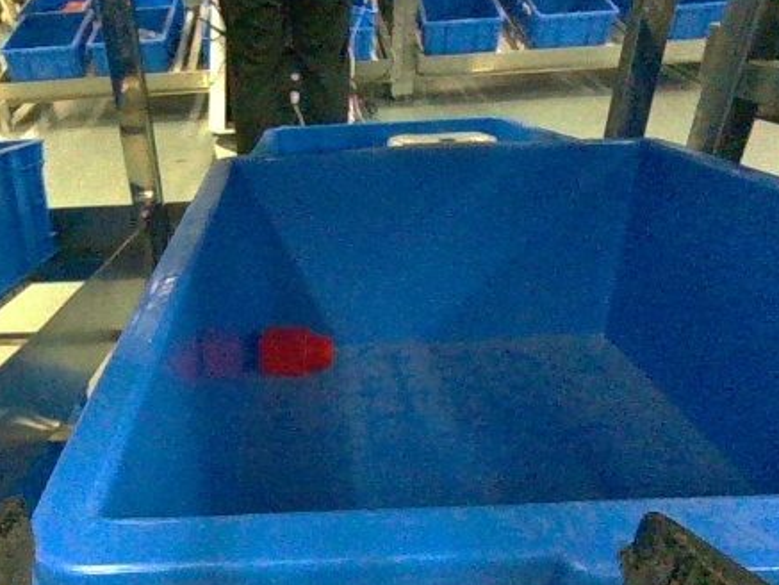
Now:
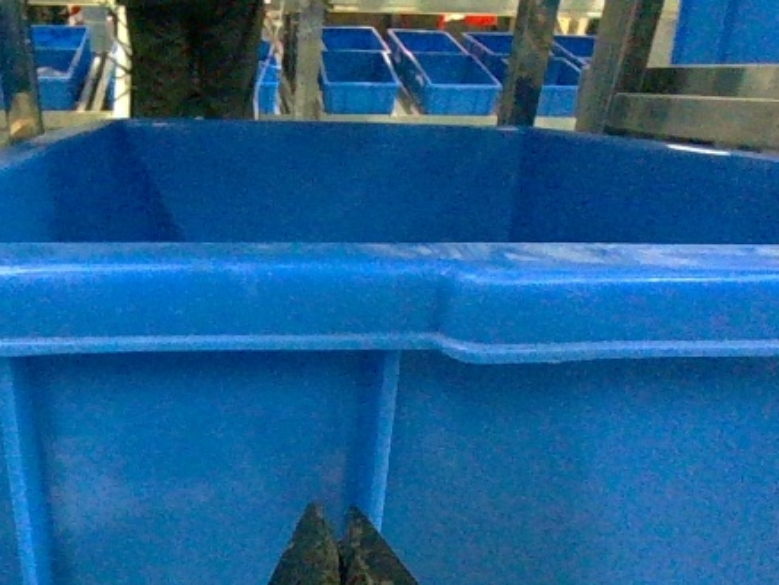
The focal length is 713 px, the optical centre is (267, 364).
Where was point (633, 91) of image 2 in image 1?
[769, 58]
